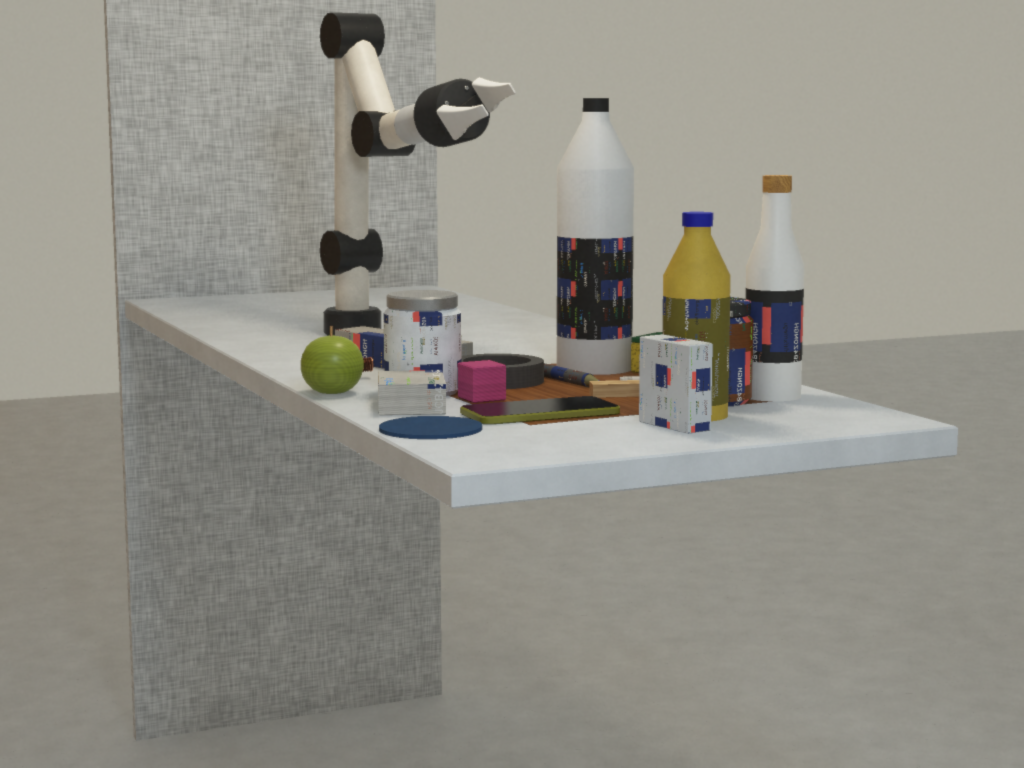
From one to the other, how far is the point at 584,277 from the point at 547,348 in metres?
0.240

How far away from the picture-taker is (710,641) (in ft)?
10.825

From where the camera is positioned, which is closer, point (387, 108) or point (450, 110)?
point (450, 110)

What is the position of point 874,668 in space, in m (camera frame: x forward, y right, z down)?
(3.140, 0.672, 0.528)

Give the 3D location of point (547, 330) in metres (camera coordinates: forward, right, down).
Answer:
(2.306, 0.048, -0.073)

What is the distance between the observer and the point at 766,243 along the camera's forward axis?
1.739 meters

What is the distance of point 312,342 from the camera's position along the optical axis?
179.1 centimetres

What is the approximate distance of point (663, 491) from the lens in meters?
4.573

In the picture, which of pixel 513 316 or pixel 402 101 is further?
pixel 402 101

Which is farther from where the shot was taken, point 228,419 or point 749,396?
point 228,419

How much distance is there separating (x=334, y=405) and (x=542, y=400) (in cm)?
21.4

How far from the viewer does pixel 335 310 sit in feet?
7.361

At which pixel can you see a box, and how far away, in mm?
(411,392), 1679 mm

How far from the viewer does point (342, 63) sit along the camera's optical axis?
7.163ft

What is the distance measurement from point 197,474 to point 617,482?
1426 millimetres

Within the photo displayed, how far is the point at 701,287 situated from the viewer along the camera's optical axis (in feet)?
5.315

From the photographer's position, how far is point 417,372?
68.75 inches

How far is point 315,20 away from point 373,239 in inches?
25.36
